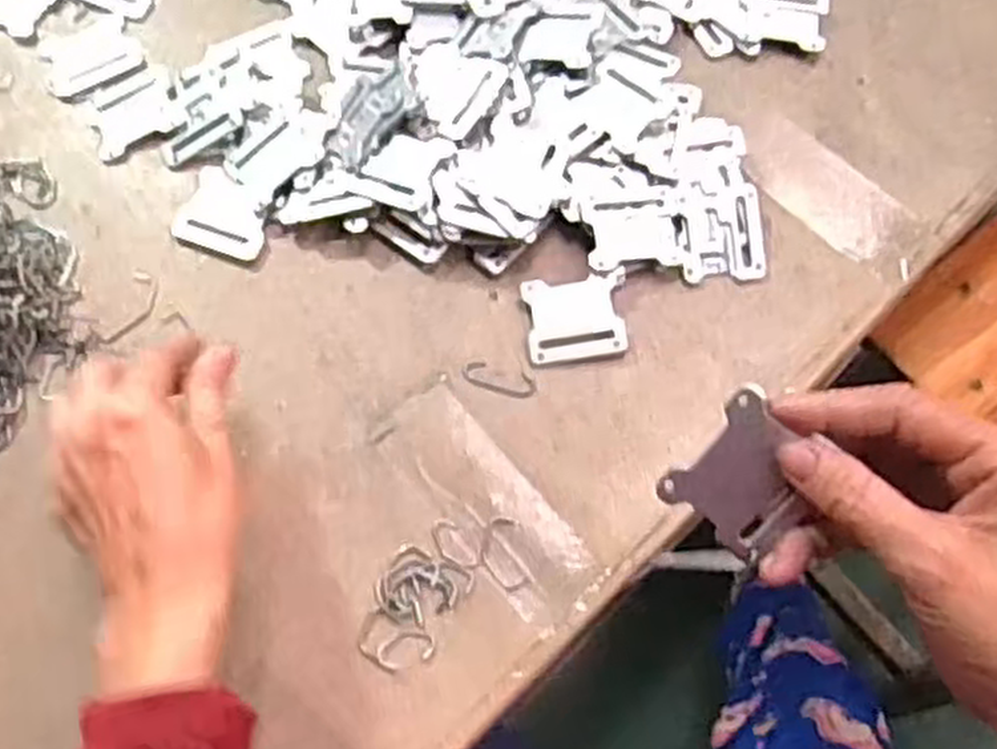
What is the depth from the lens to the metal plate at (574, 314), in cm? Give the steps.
Edges: (526, 341), (626, 327)
Actual span parallel to the image plane ~ 5.2 cm
Span in the image = sqrt((626 - 526)**2 + (341 - 327)**2) = 101 px
Focal length ~ 990 px
Distance = focal length * actual span / span in the image = 990 * 5.2 / 101 = 51.0 cm
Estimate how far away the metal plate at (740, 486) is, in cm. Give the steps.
Edges: (761, 388), (664, 502)
Actual span parallel to the image plane ~ 5.0 cm
Span in the image = sqrt((761 - 664)**2 + (502 - 388)**2) = 150 px
Distance = focal length * actual span / span in the image = 990 * 5.0 / 150 = 33.0 cm
